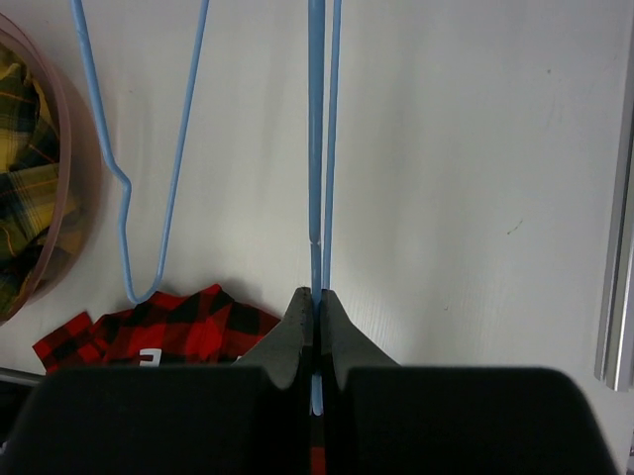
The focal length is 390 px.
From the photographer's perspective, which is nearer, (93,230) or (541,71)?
(541,71)

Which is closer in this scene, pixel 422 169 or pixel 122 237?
pixel 422 169

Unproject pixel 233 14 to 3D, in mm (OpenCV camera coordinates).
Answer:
(-116, -300, 506)

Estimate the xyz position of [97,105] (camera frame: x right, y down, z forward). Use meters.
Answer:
(-0.309, -0.189, 0.531)

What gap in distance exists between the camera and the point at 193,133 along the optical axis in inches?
20.58

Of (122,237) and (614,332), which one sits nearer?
(614,332)

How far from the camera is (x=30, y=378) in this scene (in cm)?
58.2

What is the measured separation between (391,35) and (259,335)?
41.2 cm

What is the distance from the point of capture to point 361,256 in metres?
0.502

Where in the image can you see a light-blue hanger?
[317,148]

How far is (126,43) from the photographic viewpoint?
0.529 meters

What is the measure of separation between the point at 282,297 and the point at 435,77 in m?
0.340

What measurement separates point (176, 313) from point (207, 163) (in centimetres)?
20.0

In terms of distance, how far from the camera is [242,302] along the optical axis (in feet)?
1.730

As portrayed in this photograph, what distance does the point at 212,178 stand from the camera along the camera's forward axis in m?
0.523

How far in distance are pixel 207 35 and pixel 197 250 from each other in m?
0.289

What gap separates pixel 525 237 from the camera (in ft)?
1.554

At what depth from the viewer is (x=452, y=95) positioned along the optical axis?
475mm
